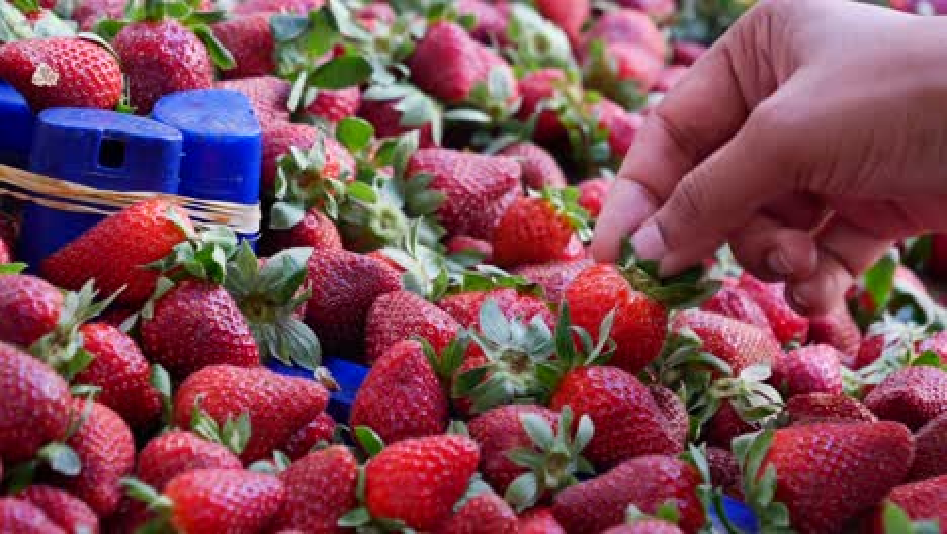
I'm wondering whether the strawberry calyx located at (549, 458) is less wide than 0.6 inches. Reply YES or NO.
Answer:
NO
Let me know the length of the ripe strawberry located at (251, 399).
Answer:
1.5 inches
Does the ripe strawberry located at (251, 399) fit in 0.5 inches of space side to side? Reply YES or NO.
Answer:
NO
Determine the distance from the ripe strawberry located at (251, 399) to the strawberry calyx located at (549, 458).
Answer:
3.2 inches
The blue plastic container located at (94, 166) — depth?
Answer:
23.1 inches
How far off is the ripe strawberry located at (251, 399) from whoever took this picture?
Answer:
21.6 inches
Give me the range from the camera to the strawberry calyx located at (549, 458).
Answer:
21.5 inches
